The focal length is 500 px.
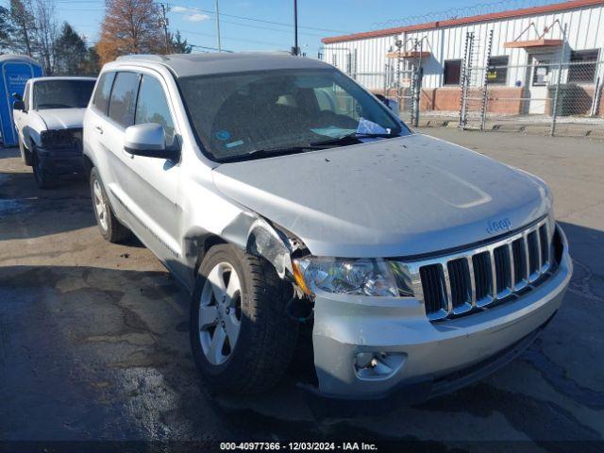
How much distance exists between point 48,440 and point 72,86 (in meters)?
8.65

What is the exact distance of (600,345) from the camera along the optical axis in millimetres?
3363

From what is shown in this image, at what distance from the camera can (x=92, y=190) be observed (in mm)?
5742

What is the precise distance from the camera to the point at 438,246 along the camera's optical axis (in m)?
2.26

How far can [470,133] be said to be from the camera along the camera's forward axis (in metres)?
15.8

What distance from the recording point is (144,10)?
48031mm

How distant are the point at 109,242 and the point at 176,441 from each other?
11.7 feet

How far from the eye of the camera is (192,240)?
316 centimetres

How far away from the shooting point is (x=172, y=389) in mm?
3025

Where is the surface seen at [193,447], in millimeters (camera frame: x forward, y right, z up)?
(2545, -549, -1125)

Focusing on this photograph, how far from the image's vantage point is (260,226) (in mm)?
2498

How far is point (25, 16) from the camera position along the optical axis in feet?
150

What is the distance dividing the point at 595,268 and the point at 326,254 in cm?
354

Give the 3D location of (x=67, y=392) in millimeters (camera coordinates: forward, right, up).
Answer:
(3012, -1411, -996)

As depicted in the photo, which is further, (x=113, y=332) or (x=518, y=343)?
(x=113, y=332)

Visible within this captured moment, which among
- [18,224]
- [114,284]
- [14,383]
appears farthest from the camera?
[18,224]

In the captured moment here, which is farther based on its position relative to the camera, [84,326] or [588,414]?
[84,326]

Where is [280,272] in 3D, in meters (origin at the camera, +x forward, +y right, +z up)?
(2.38, -0.10, -0.22)

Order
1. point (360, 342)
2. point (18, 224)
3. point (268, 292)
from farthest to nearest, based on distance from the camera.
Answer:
point (18, 224)
point (268, 292)
point (360, 342)

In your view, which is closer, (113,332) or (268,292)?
(268,292)

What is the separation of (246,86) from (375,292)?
213cm

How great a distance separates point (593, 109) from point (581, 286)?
17.9m

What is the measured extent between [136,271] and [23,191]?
5038mm
